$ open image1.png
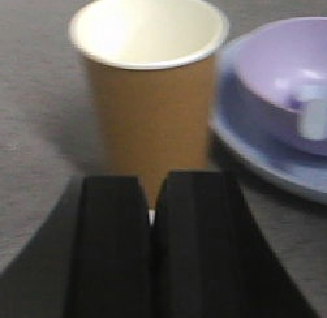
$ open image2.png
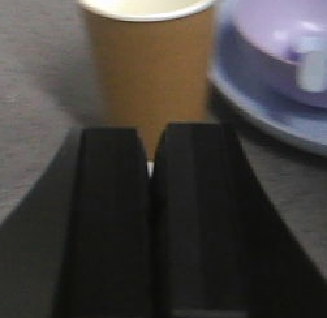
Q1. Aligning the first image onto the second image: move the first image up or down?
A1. up

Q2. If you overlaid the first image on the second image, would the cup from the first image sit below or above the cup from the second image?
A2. below

